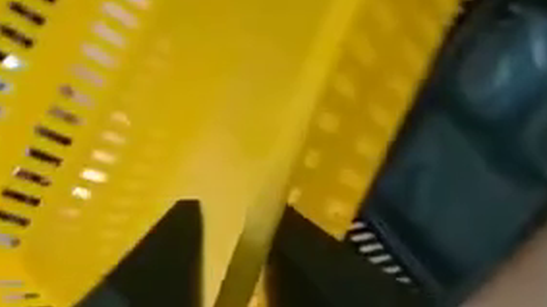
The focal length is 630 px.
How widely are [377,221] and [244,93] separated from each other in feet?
0.511

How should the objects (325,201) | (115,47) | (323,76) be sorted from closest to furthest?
(323,76) < (325,201) < (115,47)

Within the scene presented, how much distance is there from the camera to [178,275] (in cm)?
7.6

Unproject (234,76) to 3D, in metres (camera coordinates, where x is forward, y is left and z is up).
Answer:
(0.189, 0.012, 0.023)

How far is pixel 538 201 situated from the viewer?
10.53 inches

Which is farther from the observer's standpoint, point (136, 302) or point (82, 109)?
point (82, 109)

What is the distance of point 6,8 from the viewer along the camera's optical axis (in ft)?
0.533

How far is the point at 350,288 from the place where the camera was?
0.076m

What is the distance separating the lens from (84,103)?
0.189 meters

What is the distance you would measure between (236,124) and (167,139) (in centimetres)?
2.5

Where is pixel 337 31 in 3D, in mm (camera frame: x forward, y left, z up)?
(103, -10, 20)

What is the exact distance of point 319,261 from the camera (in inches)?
3.30

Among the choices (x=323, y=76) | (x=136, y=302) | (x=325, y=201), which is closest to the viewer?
(x=136, y=302)

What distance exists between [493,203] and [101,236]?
0.171 metres

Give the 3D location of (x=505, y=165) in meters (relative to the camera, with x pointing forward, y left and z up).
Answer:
(0.278, -0.095, -0.004)

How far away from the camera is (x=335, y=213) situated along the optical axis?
0.140 meters

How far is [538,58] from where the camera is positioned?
271mm

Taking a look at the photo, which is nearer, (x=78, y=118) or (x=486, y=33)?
(x=78, y=118)

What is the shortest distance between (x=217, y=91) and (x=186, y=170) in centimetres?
2.6

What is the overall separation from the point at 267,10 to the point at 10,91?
0.258ft

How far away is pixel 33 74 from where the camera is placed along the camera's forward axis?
175 mm

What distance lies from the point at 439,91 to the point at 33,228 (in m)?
0.195

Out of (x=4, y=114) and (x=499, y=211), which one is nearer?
(x=4, y=114)
